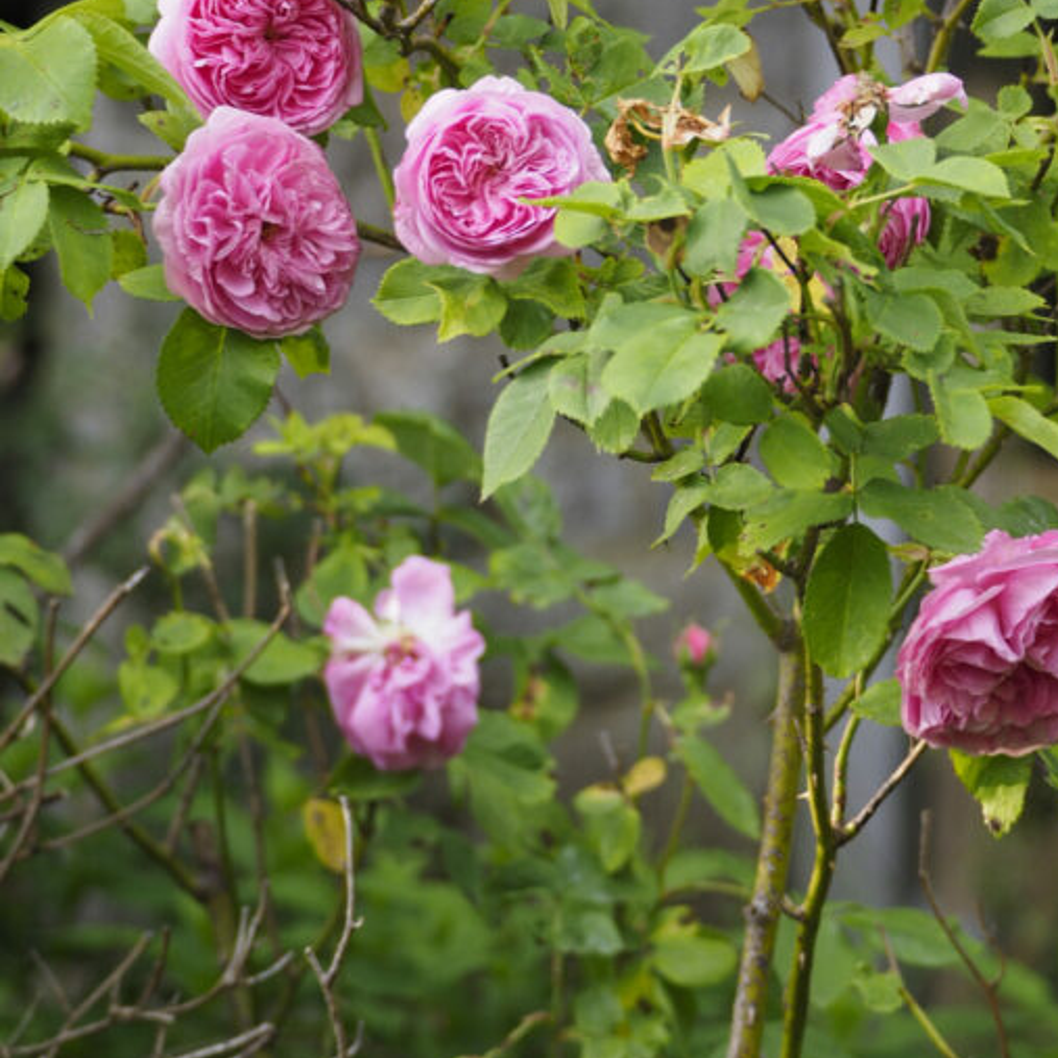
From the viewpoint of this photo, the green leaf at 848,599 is 46 inches away.
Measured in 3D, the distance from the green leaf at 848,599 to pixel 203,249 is 11 inches.
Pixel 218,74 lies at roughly 48 inches from the camera.
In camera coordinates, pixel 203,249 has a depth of 47 inches.
